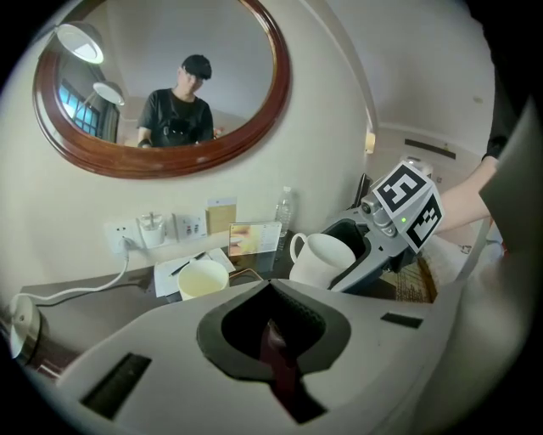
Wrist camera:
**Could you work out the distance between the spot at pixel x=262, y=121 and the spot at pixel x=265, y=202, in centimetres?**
29.8 cm.

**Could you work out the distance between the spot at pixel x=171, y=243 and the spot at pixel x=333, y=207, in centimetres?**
124.9 cm.

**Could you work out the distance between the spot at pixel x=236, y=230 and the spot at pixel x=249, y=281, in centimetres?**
15.0 cm.

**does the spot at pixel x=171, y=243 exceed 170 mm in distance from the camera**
Yes.

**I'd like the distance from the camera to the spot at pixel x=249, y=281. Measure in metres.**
0.288 m.

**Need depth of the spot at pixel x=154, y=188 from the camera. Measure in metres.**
0.248 m.

